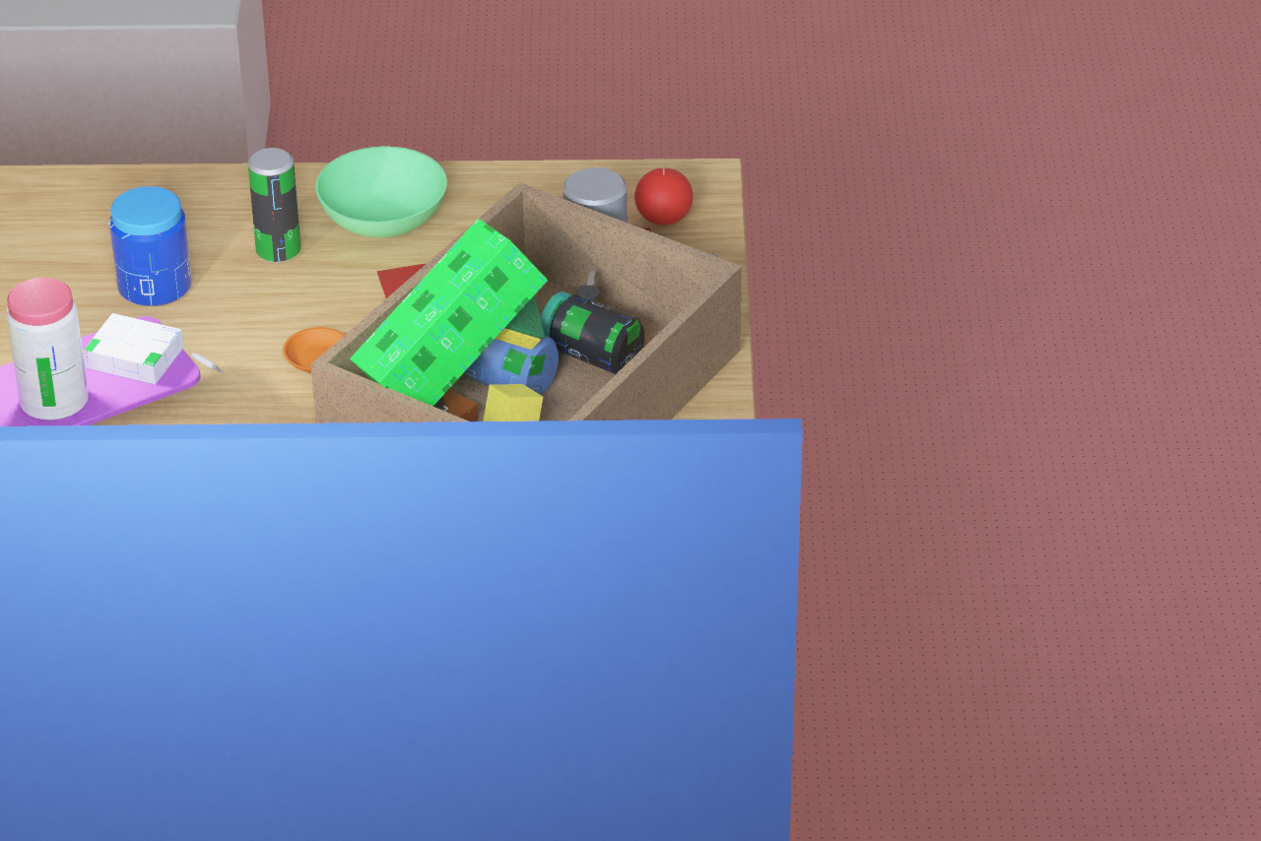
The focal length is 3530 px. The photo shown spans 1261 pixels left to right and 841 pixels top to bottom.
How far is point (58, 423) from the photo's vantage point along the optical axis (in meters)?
3.722

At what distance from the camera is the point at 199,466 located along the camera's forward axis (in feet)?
10.190

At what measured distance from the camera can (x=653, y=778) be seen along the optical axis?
11.013 ft

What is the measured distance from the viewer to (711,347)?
394.7cm

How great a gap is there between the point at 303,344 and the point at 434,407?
326 millimetres

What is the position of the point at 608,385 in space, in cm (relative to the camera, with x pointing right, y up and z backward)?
(-2.4, 3.7, -377.8)

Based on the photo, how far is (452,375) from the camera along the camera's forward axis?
381.6 centimetres

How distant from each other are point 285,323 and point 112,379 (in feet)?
1.091

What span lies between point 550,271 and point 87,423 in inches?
24.98

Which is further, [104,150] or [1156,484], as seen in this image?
[104,150]

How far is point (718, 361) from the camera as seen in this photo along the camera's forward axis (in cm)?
397.7

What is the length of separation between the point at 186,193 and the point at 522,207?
0.457 m

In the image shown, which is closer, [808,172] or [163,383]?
[163,383]

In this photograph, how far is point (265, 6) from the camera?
232.42 inches

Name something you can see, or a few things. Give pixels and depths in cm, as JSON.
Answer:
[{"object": "can", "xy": [274, 205], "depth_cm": 409.5}]

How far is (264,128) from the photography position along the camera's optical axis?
5573mm

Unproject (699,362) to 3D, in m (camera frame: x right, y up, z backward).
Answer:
(0.077, 0.064, -3.935)

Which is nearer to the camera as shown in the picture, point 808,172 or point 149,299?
point 149,299
